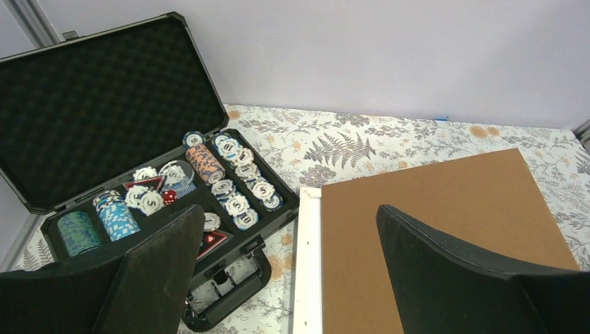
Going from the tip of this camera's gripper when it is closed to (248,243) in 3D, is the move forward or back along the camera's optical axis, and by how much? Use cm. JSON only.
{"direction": "forward", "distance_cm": 29.1}

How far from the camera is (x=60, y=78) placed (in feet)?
1.39

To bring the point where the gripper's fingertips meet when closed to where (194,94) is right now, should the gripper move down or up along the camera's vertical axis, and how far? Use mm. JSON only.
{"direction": "up", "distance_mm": 152}

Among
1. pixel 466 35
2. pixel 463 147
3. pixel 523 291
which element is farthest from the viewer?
pixel 463 147

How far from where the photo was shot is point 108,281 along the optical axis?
0.07 m

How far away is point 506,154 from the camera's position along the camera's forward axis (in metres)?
0.42

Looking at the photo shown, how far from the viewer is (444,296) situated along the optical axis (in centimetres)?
8.2

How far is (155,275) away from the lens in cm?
9.5

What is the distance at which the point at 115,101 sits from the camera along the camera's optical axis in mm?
468

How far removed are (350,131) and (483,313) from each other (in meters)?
0.61

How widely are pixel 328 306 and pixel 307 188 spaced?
209 mm

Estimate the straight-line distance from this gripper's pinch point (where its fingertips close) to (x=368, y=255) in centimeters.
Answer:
32.8

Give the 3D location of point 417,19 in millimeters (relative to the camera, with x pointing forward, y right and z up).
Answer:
(523, 213, 265)

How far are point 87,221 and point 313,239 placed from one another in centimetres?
34.1

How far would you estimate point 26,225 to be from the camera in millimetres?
489

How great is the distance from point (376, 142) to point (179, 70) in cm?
41.6

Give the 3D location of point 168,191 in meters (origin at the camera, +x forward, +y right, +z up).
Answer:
(0.471, -0.203, -0.034)

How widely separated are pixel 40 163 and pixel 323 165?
0.46 metres

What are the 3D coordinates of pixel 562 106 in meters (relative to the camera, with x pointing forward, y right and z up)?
(0.689, 0.620, 0.148)

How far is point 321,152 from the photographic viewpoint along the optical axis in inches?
24.44

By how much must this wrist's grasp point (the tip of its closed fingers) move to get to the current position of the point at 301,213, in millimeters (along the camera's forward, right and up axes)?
(376, 11, -58)

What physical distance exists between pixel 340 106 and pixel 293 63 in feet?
0.51

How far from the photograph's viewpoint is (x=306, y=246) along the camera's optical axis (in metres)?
0.49

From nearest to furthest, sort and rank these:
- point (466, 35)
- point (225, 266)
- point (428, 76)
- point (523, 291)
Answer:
point (523, 291)
point (225, 266)
point (466, 35)
point (428, 76)

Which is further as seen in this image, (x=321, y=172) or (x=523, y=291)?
(x=321, y=172)

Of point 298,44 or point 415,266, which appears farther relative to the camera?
point 298,44
